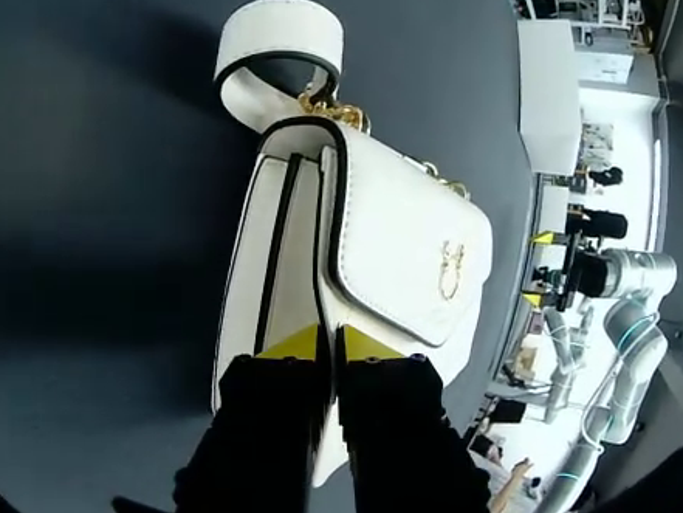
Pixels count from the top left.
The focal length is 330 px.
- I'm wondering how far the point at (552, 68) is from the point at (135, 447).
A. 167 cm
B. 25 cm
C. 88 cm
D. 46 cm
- C
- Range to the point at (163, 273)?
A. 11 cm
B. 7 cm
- A
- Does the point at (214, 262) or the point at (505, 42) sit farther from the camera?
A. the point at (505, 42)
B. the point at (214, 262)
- A
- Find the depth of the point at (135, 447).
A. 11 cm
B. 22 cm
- A
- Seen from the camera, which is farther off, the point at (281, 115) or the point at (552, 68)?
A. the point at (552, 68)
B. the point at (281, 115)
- A
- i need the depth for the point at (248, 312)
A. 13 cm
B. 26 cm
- A
